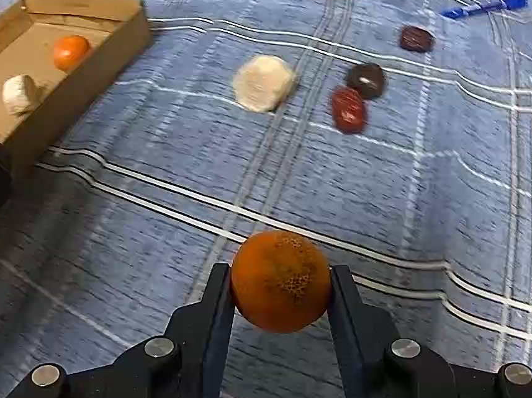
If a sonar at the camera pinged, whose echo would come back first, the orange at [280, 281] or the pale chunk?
the orange

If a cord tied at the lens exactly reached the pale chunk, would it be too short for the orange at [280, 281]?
no

